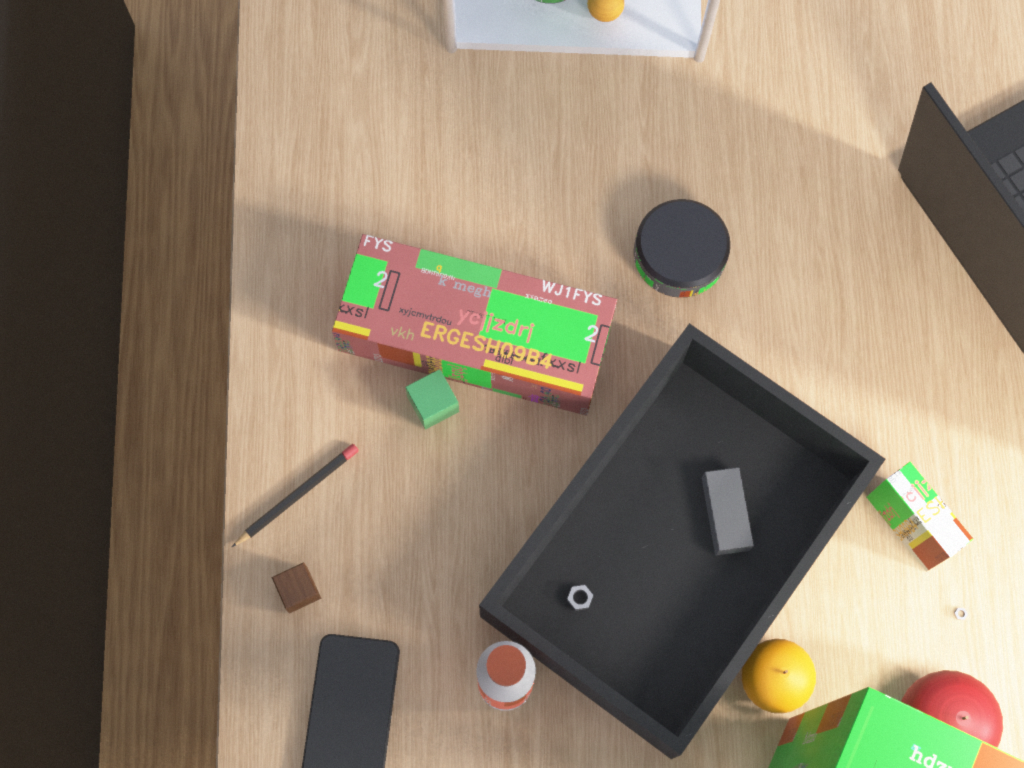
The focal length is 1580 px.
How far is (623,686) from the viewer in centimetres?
134.0

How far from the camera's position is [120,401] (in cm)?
207.8

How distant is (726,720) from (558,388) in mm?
314

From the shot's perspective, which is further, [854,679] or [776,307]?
[776,307]

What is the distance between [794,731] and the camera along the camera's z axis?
1.275 meters

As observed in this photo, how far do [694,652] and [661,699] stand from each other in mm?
49

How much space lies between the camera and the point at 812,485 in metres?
1.389

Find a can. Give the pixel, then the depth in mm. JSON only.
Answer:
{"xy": [681, 248], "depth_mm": 1415}

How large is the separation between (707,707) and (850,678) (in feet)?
0.509

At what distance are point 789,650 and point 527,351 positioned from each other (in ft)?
1.091

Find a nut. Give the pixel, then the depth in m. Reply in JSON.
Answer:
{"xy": [585, 591], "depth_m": 1.351}

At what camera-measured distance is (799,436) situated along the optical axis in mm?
1383

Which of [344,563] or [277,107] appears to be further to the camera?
[277,107]

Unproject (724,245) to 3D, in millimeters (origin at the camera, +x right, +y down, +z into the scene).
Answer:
(190, -124, 1416)

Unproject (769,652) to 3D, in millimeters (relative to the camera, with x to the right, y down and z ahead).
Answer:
(212, 221, 1301)

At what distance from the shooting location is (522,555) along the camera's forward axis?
129.7 cm

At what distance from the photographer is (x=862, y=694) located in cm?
106.1

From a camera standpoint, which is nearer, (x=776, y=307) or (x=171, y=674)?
(x=776, y=307)

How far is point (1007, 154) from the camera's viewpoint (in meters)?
1.468
